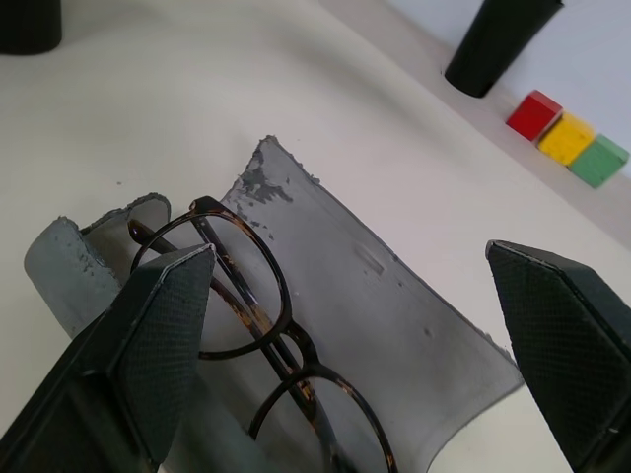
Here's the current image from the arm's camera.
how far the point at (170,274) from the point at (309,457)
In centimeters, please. I get 8.2 cm.
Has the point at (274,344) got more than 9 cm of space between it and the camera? yes
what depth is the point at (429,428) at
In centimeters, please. It's 11.8 cm away.
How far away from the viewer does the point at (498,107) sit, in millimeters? 479 mm, roughly.
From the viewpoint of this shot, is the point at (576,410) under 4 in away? yes
